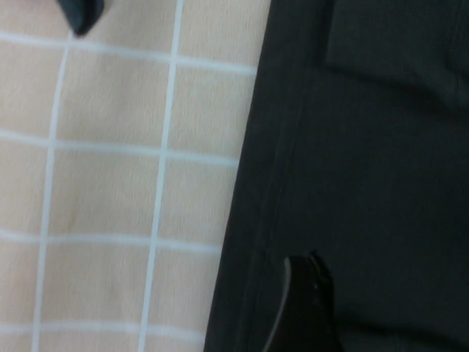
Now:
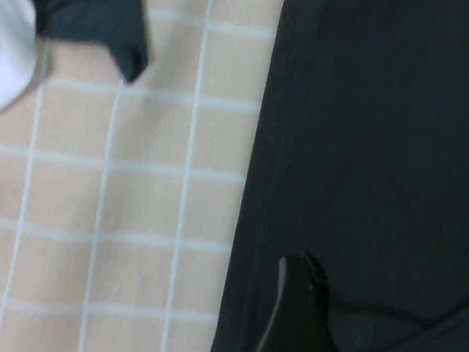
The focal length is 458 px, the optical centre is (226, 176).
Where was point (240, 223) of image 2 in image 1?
[232, 218]
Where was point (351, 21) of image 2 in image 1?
out of view
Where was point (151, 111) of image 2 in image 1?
[113, 72]
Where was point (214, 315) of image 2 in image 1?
[200, 331]
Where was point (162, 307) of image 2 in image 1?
[134, 321]
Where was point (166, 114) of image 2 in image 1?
[134, 76]
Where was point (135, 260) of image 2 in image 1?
[98, 263]
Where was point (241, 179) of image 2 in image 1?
[233, 163]
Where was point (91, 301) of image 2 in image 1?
[45, 313]
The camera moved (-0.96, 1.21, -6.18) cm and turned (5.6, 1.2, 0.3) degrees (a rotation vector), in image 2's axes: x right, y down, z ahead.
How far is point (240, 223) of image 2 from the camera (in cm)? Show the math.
In image 1: (232, 218)
Lens distortion: small
With the camera's turn undone = (232, 218) rotated by (-5.6, -1.2, -0.3) degrees = (223, 264)
Disparity in y = 264 − 223 = 41 px
Pixels from centre = 264 − 176 = 88 px
Depth = (focal length × move down − pixels from centre × move ahead) / disparity = (458 × 1.21 − 88 × (-6.18)) / 41 = (554.18 − (-543.84)) / 41 = 1098.02 / 41 = 26.8 cm
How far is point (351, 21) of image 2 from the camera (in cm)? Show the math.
In image 1: out of view, so can't triangulate
Depth by eye ≈ 25.8 cm
